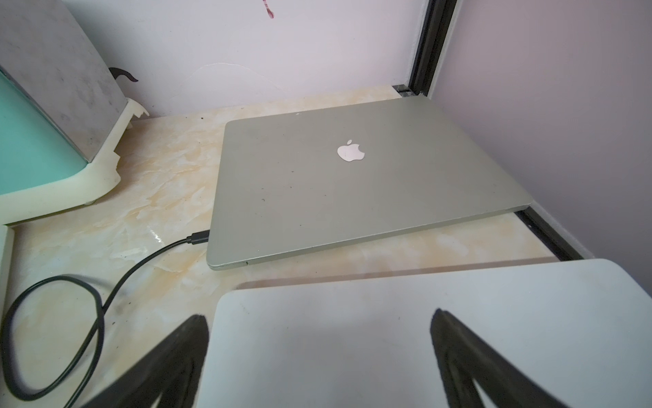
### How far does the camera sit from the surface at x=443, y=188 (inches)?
9.9in

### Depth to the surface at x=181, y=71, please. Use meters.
0.357m

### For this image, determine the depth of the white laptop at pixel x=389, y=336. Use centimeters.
16.1cm

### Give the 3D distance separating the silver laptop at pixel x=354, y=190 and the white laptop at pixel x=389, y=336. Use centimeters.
13.4cm

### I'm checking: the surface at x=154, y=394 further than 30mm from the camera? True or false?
true

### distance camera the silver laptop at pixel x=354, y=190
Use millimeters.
251mm

